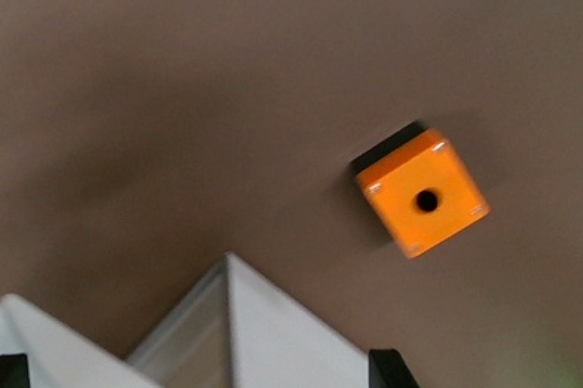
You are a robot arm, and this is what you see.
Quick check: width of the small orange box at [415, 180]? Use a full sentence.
The small orange box at [415, 180] measures 7.7 cm across.
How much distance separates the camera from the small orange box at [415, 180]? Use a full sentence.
The camera sees the small orange box at [415, 180] at a depth of 45.6 cm.
